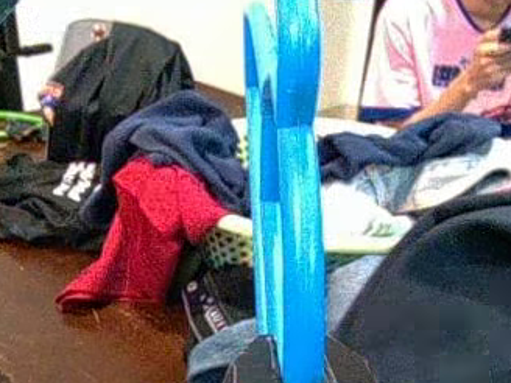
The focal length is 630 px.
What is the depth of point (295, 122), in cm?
8.6
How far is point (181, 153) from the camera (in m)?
0.515
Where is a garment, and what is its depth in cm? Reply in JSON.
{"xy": [169, 210], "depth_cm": 49.2}
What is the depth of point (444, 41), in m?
1.245
